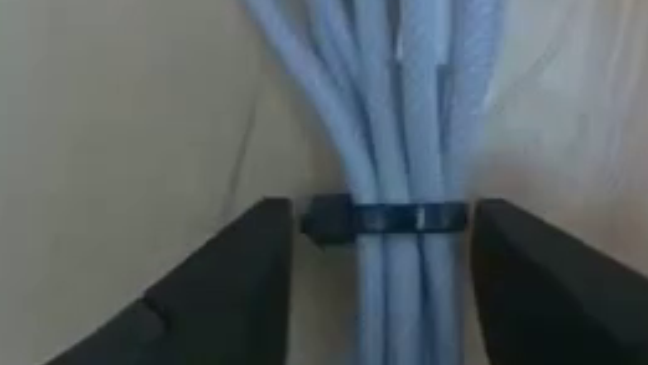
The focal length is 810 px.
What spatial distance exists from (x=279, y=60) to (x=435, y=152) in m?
0.03

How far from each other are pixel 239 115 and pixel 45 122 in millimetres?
26

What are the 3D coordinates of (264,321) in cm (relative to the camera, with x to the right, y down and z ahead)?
(-0.6, 1.4, 8.4)

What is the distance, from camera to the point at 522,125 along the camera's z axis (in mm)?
113

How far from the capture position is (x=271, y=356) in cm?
8.9

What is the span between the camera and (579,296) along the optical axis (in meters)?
0.08

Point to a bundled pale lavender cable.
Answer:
[396, 63]

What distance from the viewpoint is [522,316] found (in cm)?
9.1

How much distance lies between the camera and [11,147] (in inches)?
4.33

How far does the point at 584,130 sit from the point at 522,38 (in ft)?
0.05

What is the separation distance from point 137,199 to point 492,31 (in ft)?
0.17

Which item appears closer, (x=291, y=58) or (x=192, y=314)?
(x=192, y=314)

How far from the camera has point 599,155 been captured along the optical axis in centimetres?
11.4

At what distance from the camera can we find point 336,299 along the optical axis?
4.43 inches

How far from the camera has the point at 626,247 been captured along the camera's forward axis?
11.5cm

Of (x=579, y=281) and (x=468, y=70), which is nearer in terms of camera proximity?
(x=579, y=281)

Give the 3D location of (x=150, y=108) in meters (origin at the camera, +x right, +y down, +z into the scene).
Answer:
(-0.024, -0.010, 0.110)
